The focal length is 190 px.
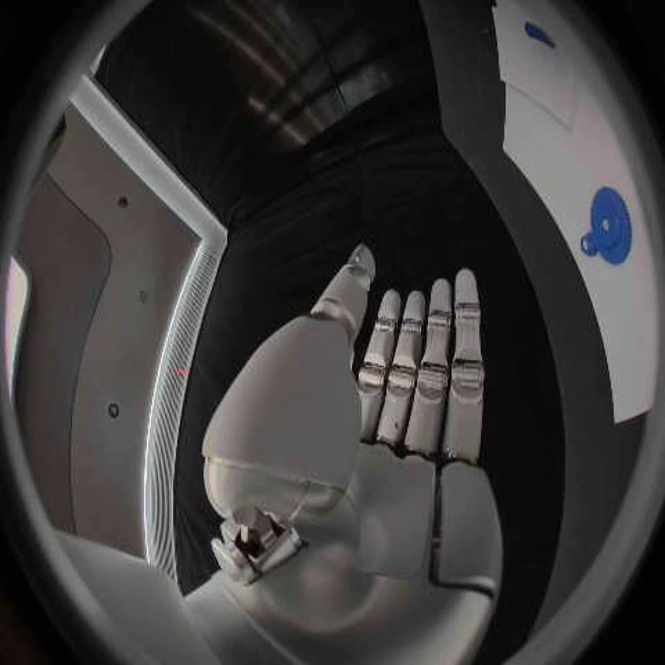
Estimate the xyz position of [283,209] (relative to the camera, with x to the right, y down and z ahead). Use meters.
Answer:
(-0.351, -0.665, 1.144)

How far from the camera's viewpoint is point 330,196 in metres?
0.916

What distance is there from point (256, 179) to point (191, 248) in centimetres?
79.6

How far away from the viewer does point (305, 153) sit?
1.089m

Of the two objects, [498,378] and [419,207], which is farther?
[419,207]

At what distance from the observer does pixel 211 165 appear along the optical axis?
1215 millimetres

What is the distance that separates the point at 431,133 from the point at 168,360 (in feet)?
6.914

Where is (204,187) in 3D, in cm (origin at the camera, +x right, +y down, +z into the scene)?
(-131.9, -117.6, 142.2)

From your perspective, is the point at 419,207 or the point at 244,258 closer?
the point at 419,207

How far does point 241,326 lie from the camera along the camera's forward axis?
1.016 m

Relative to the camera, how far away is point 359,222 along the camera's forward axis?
758 mm

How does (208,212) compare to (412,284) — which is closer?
(412,284)

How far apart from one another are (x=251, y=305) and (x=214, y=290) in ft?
2.383

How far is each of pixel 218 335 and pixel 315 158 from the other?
1.179m

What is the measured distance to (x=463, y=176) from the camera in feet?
1.827

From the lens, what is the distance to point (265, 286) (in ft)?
3.255

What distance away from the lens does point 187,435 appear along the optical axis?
1.081 m

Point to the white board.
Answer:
[610, 154]
